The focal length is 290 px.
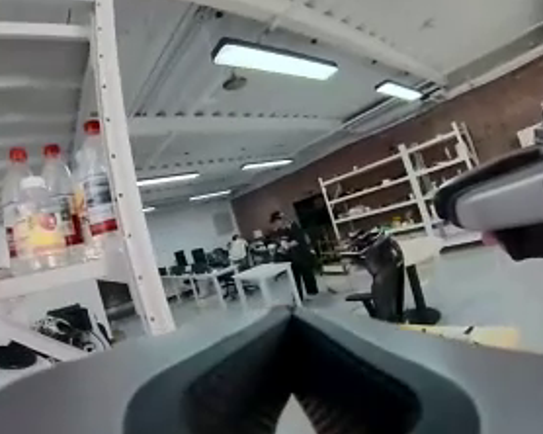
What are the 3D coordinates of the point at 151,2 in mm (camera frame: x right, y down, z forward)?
(-774, -1302, 1476)

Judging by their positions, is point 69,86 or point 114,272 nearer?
point 114,272

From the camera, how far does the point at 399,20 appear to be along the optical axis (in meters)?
2.344

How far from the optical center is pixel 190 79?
2517 mm

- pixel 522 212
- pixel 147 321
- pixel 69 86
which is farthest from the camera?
pixel 69 86

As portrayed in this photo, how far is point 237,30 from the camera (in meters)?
1.974

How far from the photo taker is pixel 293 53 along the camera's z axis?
6.484 ft

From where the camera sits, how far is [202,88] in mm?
2768

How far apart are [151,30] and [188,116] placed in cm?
156.8

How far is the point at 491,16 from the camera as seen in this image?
2.480 meters

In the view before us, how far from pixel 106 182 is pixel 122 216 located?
7.1 cm

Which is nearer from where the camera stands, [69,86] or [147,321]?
[147,321]

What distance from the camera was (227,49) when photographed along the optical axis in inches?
65.72

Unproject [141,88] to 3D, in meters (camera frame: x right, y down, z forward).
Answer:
(-1.210, -1.142, 2.425)

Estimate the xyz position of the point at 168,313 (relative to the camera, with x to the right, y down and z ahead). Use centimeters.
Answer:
(-14.8, 14.2, 41.8)

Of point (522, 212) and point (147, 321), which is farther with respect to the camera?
point (147, 321)

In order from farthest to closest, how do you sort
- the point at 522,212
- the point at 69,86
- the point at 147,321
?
the point at 69,86
the point at 147,321
the point at 522,212

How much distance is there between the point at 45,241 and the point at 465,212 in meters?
0.504

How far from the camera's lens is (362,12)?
2.134 meters

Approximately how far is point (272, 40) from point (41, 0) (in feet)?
7.262

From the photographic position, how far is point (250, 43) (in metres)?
1.729

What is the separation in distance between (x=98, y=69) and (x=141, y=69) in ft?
7.006

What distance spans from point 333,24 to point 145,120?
215.6 centimetres
